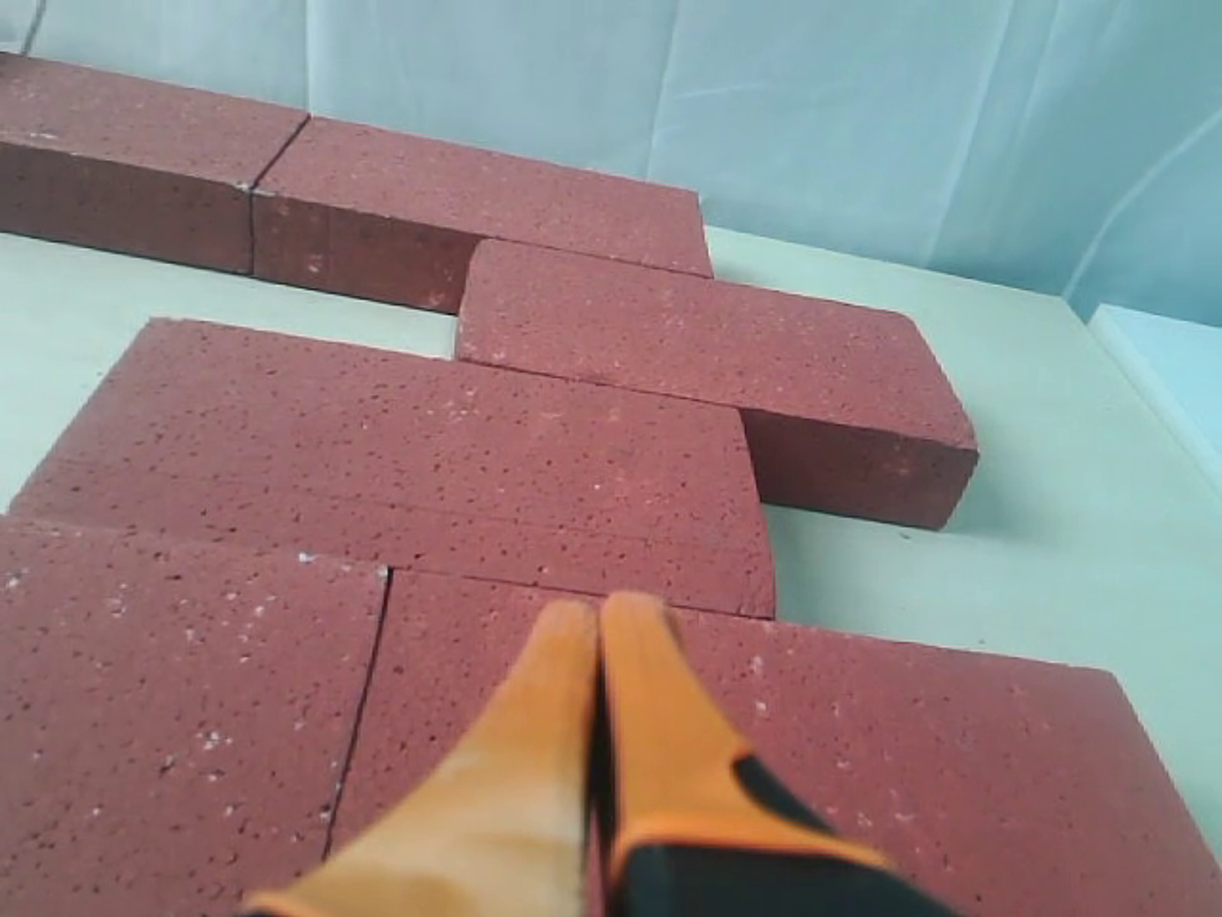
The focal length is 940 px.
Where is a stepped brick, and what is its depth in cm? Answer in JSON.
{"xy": [726, 362], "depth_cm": 43.3}
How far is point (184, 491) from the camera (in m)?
0.299
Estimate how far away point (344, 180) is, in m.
0.514
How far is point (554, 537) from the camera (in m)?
0.314
